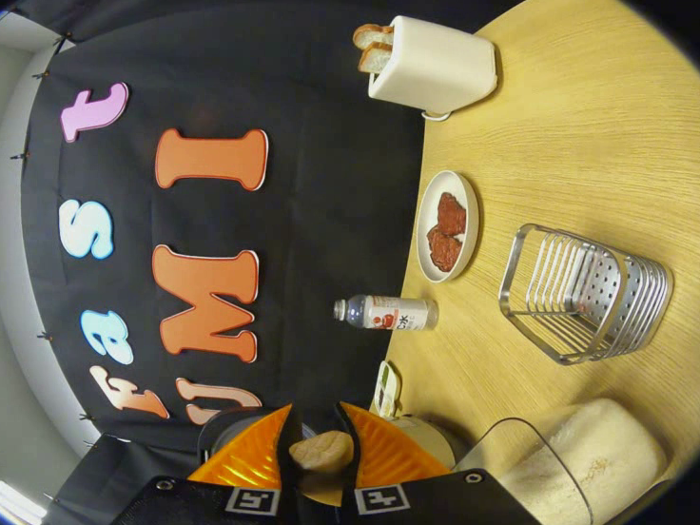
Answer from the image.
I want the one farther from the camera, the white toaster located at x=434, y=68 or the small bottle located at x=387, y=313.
small bottle
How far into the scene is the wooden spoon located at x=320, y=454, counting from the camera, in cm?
9.1
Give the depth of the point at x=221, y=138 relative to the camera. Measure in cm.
62.8
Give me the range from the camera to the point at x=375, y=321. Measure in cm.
53.3
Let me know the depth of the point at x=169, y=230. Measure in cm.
67.3
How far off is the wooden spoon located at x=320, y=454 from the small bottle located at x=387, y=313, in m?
0.445
